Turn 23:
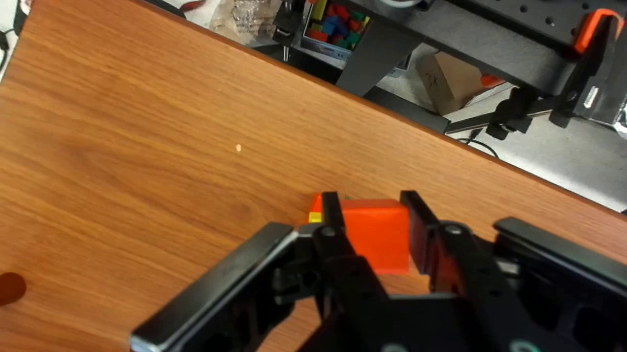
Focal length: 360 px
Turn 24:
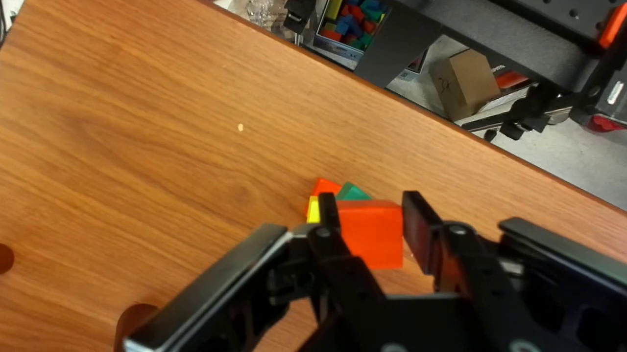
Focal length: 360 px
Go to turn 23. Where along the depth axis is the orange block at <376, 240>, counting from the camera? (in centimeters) The orange block at <376, 240> sits about 16.5 centimeters away.
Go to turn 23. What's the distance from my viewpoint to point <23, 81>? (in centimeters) Estimated at 29.0 centimeters.
